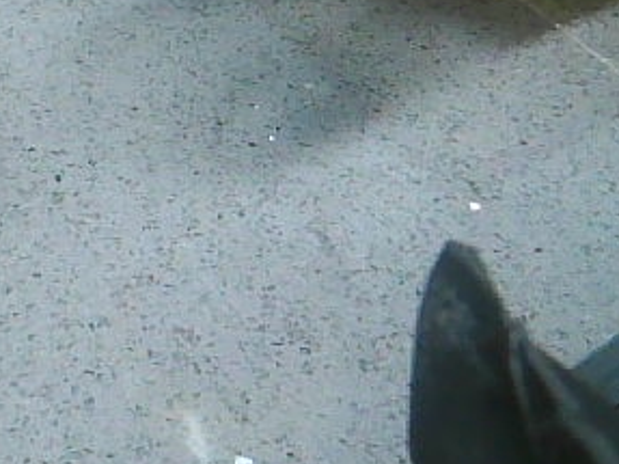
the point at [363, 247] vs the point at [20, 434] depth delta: 2.5 inches
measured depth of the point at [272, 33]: 17.8 inches
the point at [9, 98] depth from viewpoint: 16.0 inches
